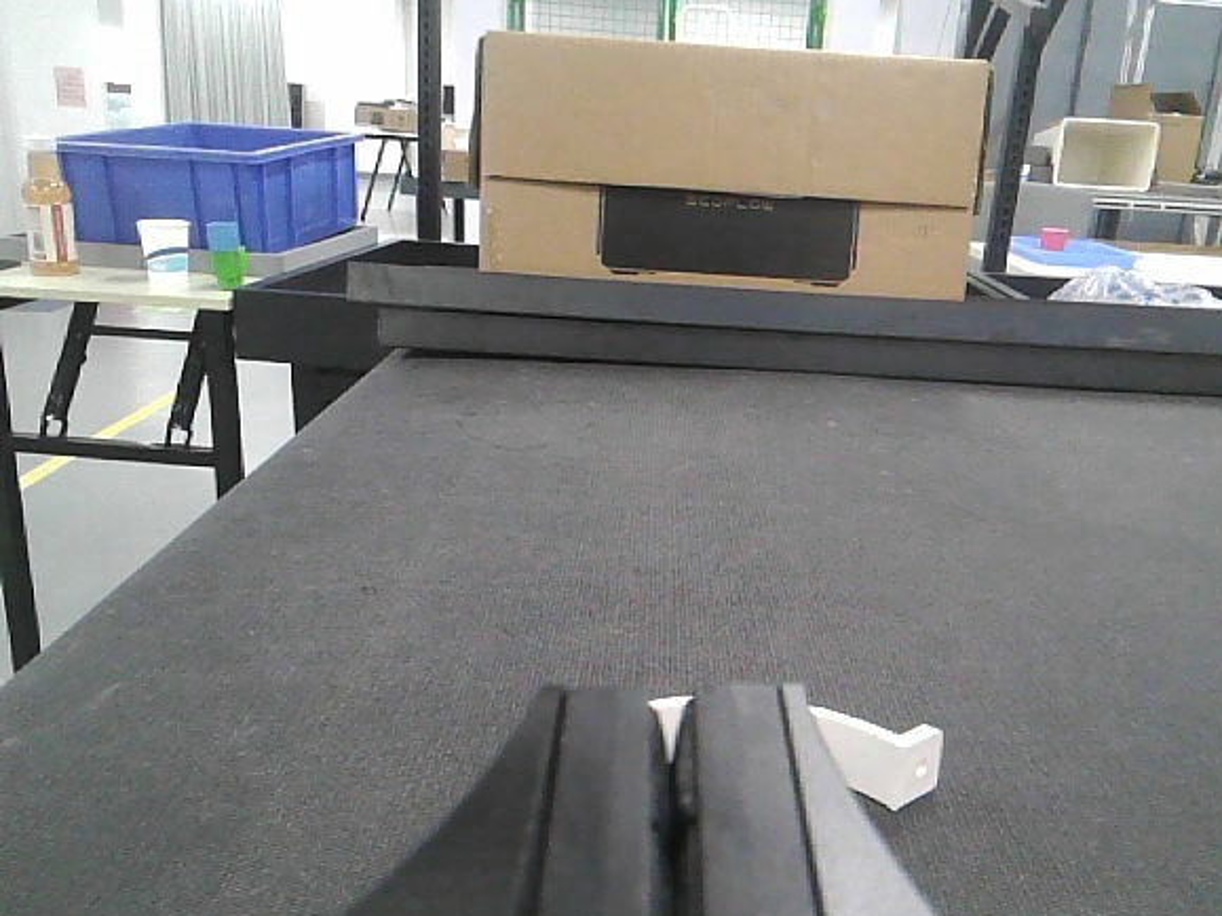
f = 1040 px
closer to viewer the big cardboard box at (648, 161) vs the bottle at (53, 256): The big cardboard box.
